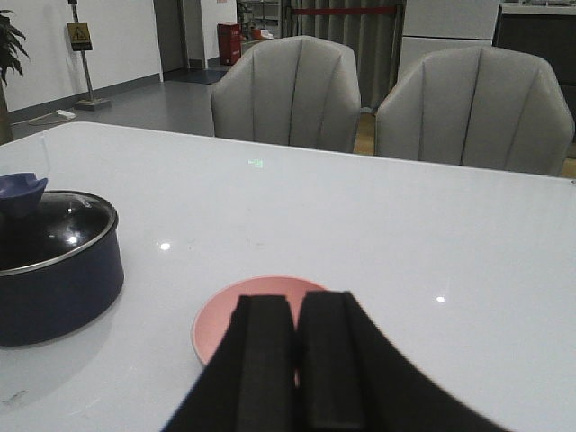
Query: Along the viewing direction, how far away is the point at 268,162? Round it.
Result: 88 cm.
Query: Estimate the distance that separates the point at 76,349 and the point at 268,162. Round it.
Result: 54 cm.
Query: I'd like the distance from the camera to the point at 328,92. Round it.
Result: 135 cm.
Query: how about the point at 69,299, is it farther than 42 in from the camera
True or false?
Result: False.
